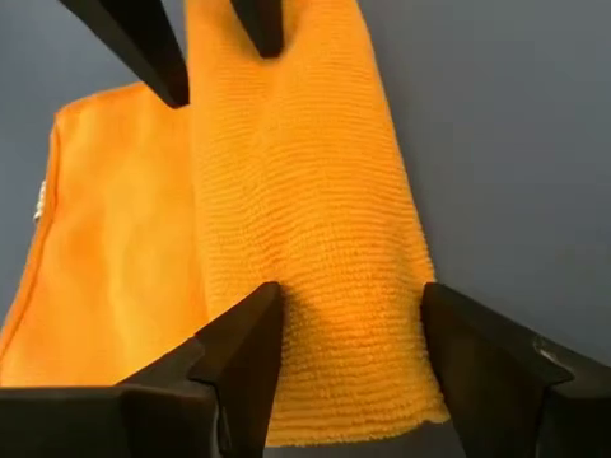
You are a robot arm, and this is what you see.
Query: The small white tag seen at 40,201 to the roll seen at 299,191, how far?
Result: 150 mm.
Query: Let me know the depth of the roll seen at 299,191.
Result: 116 mm.
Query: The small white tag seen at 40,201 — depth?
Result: 198 mm.
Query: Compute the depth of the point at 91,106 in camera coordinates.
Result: 198 mm.
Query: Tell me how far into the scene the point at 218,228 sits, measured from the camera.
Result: 121 mm.
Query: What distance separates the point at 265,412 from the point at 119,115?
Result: 158 mm.
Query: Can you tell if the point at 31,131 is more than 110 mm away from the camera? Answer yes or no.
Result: Yes.
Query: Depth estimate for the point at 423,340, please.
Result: 102 mm.
